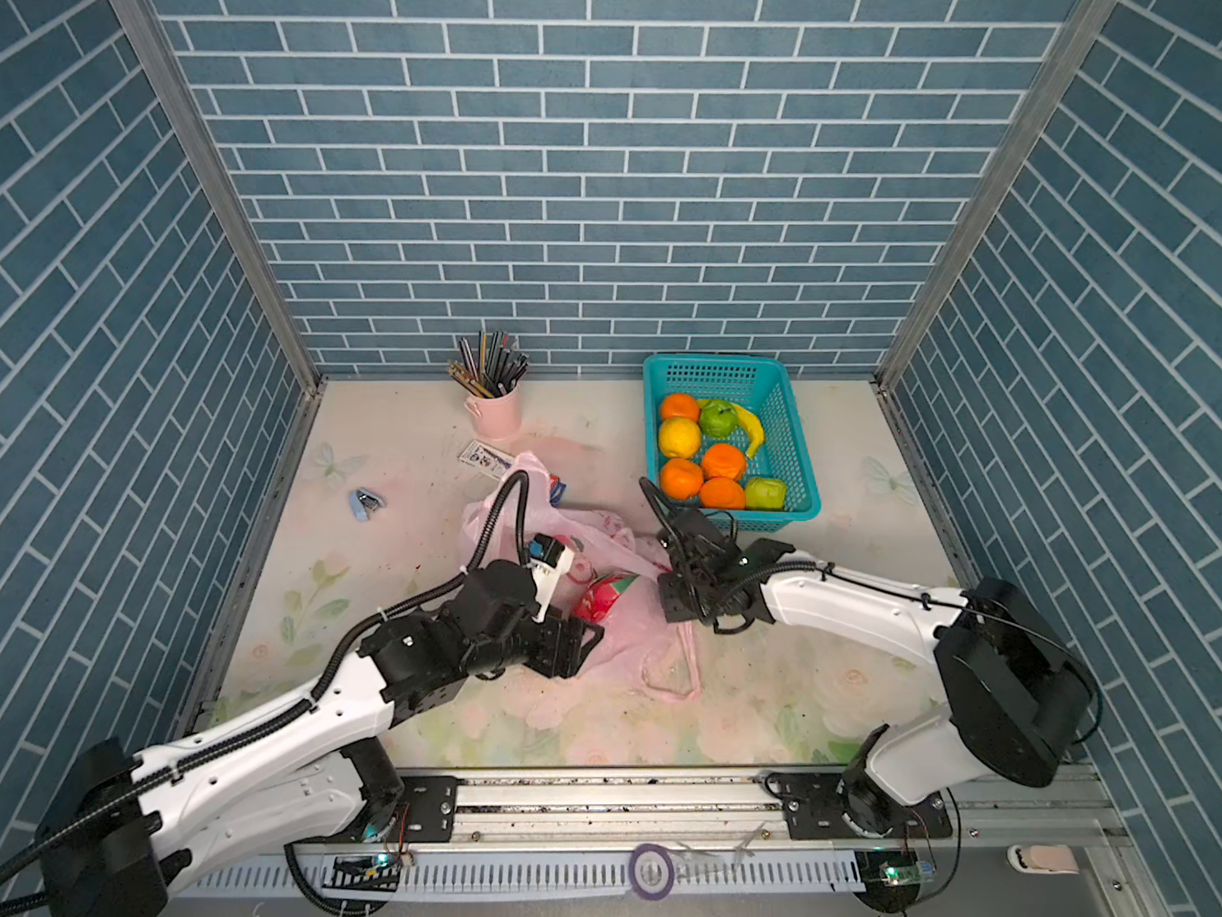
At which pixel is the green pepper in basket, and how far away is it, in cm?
(719, 416), 109.7 cm
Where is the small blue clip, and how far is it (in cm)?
(362, 501), 102.3 cm
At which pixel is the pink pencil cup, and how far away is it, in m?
(494, 418), 1.081 m
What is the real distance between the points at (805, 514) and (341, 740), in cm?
69.3
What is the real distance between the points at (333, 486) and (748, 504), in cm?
71.5
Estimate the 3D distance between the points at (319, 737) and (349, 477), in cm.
65.3
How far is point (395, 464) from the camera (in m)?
1.095
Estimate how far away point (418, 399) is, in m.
1.208
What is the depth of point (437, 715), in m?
0.826
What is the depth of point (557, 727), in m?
0.819
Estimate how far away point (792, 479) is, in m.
0.995
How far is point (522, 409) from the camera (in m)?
1.164
